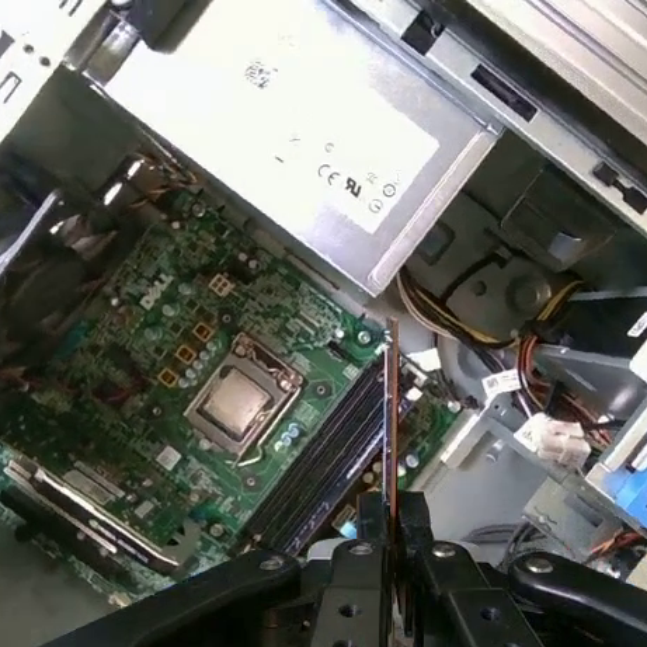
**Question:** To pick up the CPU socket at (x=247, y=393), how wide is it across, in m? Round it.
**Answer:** The span of the CPU socket at (x=247, y=393) from edge to edge is 0.05 metres.

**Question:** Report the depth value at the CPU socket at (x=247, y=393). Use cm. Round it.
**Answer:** In this image, the depth of the CPU socket at (x=247, y=393) is roughly 35 centimetres.

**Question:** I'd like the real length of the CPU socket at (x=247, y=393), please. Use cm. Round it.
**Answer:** Taking its longest dimension, the CPU socket at (x=247, y=393) measures about 7 centimetres.

